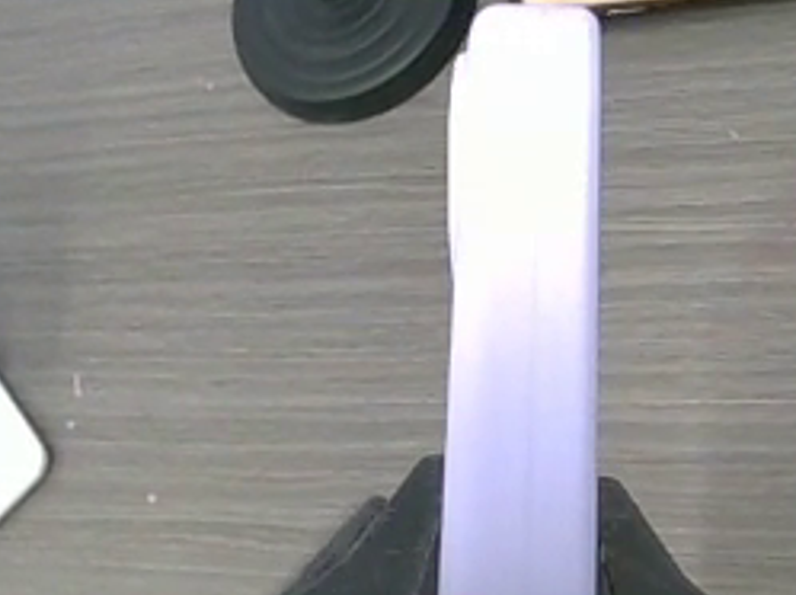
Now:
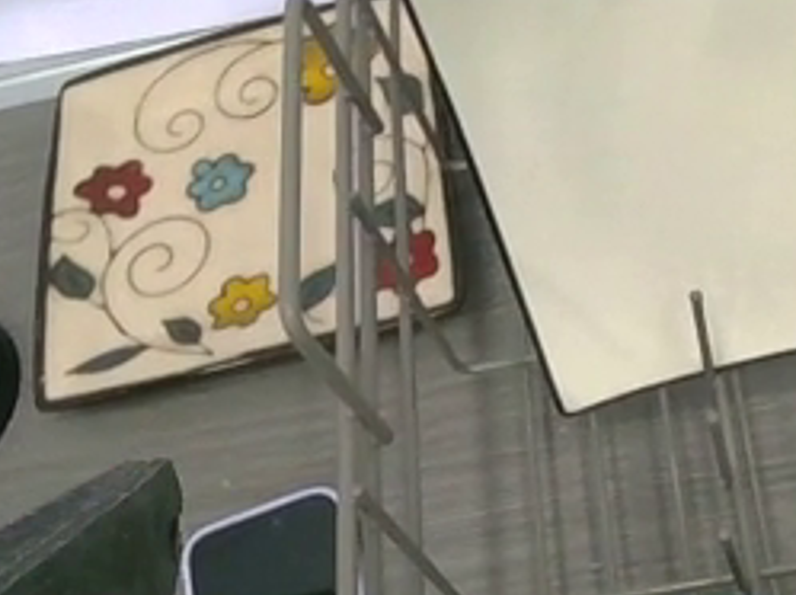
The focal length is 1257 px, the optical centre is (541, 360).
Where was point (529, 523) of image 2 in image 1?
out of view
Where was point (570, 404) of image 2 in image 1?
out of view
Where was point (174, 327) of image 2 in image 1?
out of view
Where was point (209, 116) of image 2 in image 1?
out of view
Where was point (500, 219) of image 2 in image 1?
out of view
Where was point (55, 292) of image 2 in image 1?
out of view
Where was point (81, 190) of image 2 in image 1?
out of view
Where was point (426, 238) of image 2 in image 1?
out of view
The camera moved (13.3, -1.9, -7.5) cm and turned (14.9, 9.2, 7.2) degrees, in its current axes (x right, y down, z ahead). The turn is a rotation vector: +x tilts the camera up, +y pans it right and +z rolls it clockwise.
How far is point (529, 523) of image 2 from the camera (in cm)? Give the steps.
In image 1: out of view, so can't triangulate
Depth: about 51.8 cm
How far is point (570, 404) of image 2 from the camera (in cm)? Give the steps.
In image 1: out of view, so can't triangulate
Depth: about 47.9 cm
